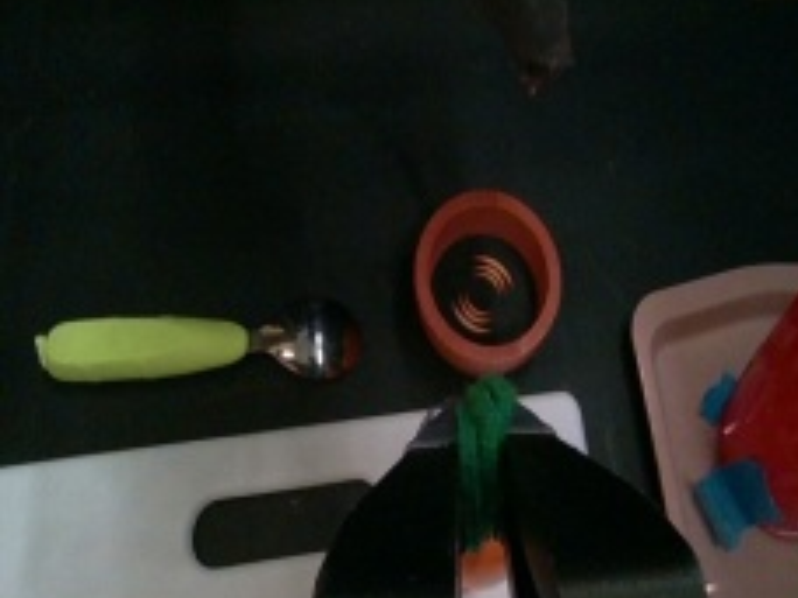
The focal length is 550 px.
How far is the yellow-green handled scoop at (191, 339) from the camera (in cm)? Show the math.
Physical span ≈ 14.3 cm
Opposite edges: (36, 342), (358, 336)
Apparent span = √((358 - 36)² + (342 - 336)²) = 322 px
Distance = focal length × physical span / apparent span = 550 × 14.3 / 322 = 24.4 cm
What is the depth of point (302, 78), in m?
0.311
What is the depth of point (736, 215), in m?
0.305
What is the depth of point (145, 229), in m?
0.276
